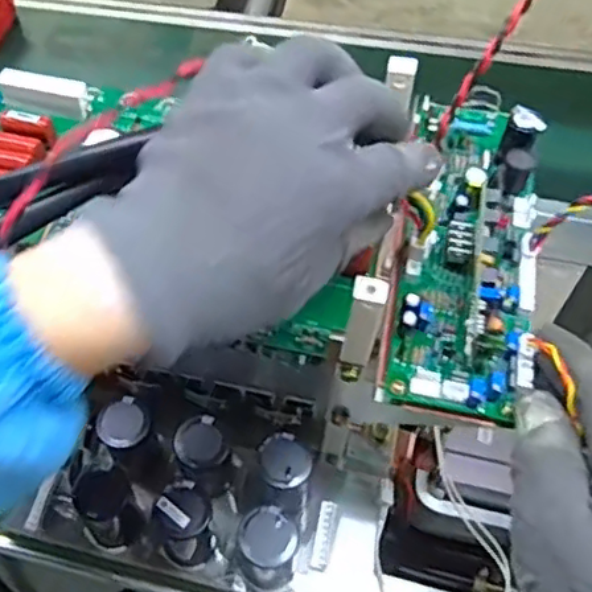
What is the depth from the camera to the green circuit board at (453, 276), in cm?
34.8
